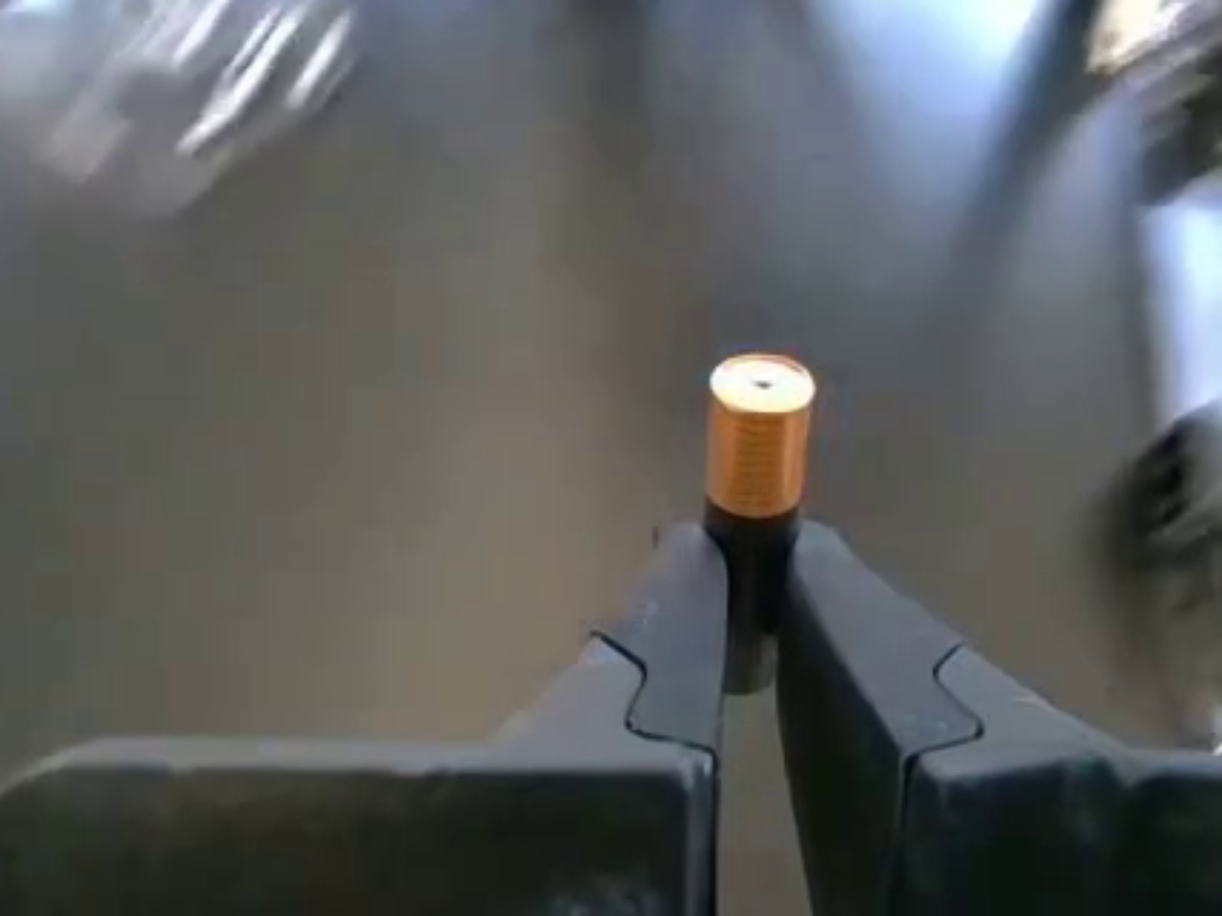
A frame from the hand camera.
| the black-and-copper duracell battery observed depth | 0.097 m |
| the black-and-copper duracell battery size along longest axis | 0.035 m |
